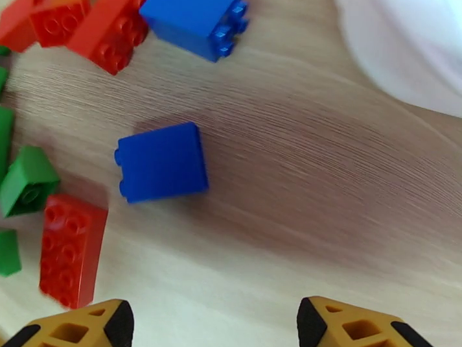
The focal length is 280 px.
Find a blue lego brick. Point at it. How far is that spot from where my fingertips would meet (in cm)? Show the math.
Where the fingertips would meet: at (217, 314), depth ≈ 9.0 cm
Blue lego brick: at (162, 161), depth ≈ 12.3 cm
Ahead = object depth − fingertip depth = 12.3 − 9.0 = 3.3 cm
Right of the fingertips ≈ -2.4 cm
Down from the fingertips ≈ -5.7 cm
Straight-line distance = √(ahead² + right² + down²) = √(3.3² + (-2.4)² + (-5.7)²) = 7.0 cm
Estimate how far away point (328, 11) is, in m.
0.124
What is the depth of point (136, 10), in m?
0.114
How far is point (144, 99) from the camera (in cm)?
13.9
